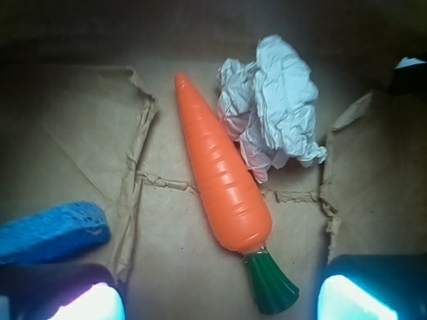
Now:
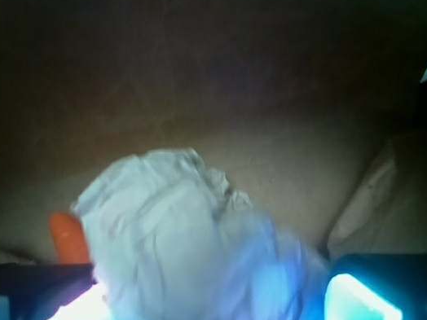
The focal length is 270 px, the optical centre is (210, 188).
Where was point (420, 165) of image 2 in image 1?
[385, 114]
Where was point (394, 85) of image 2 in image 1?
[382, 65]
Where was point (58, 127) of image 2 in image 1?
[192, 25]
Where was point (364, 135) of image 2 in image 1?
[358, 89]
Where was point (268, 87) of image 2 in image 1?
[315, 43]
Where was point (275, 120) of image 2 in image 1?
[312, 64]
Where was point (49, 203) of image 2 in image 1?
[166, 71]
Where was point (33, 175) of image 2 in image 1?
[161, 51]
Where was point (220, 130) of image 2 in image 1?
hidden
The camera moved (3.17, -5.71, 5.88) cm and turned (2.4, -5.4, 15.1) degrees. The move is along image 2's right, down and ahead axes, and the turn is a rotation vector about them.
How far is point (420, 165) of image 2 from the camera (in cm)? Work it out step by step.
Same point in image 1: (385, 114)
Lens distortion: too large to triangulate
Depth by eye ≈ 8.7 cm
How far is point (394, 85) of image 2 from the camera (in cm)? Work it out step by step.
Same point in image 1: (382, 65)
Lens distortion: too large to triangulate
Depth by eye ≈ 8.4 cm
